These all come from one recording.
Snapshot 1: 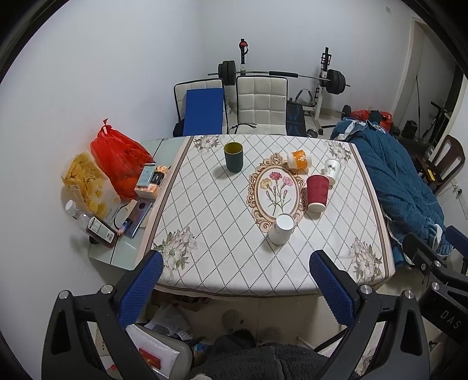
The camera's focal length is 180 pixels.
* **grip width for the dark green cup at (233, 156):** 70 millimetres
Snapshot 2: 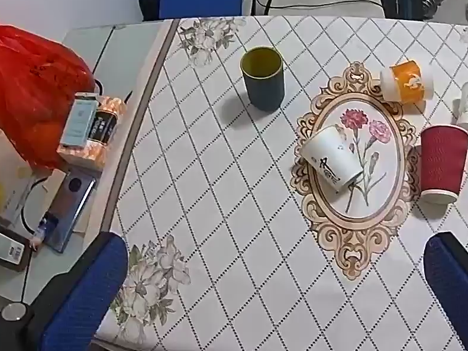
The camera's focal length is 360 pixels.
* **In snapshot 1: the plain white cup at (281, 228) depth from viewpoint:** 475 millimetres
